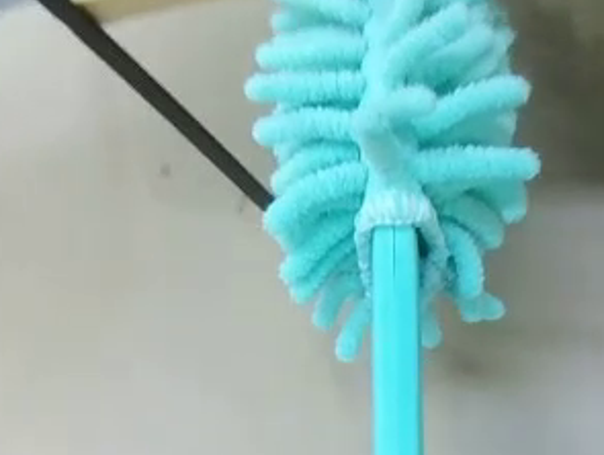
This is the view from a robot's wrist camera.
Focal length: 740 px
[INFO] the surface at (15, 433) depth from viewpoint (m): 0.378
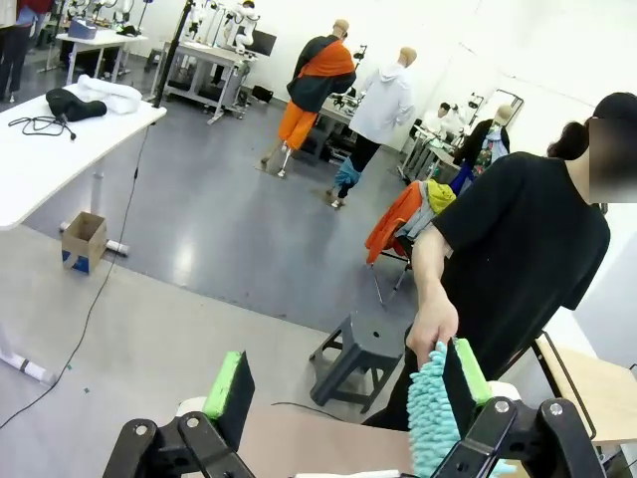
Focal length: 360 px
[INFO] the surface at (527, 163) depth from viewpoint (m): 0.653
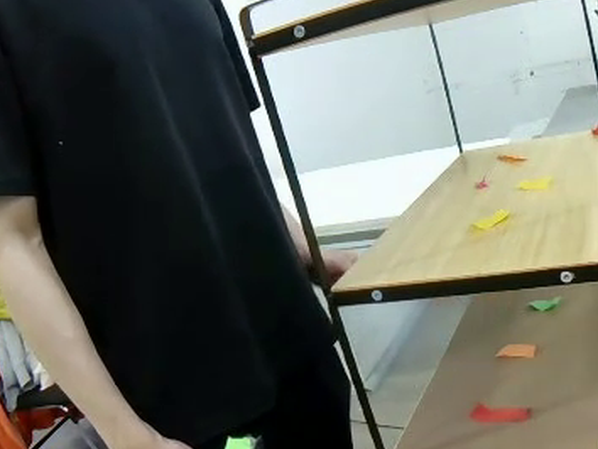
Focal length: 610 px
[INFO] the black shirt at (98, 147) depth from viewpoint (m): 0.551
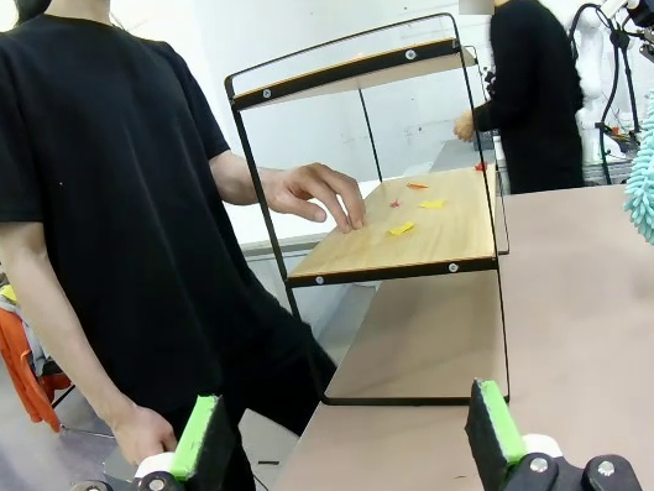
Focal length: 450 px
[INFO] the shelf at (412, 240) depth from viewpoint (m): 0.444
